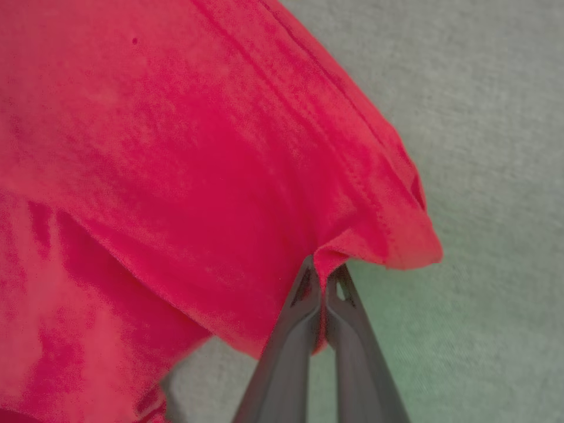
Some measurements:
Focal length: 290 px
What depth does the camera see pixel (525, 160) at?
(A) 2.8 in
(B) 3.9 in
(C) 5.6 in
B
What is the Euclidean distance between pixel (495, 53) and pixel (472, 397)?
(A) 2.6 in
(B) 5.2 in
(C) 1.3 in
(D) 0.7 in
B
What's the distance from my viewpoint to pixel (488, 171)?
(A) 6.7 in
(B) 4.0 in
B
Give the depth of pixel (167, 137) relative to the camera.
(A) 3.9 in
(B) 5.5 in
A
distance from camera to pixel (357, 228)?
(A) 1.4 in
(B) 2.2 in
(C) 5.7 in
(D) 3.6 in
D
